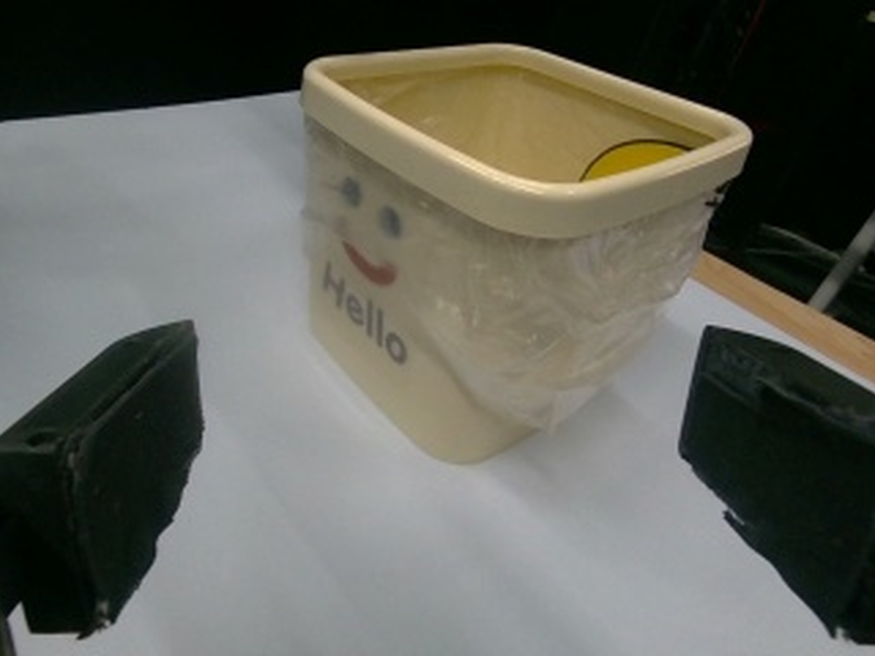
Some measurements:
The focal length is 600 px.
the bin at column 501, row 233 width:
173 millimetres
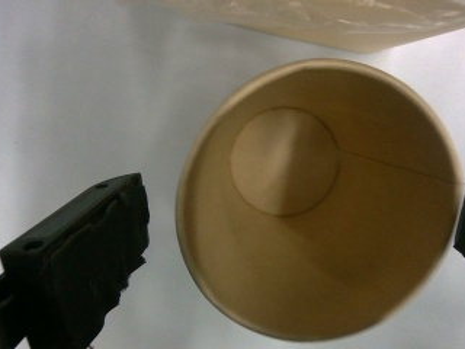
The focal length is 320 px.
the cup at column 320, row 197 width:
72 millimetres
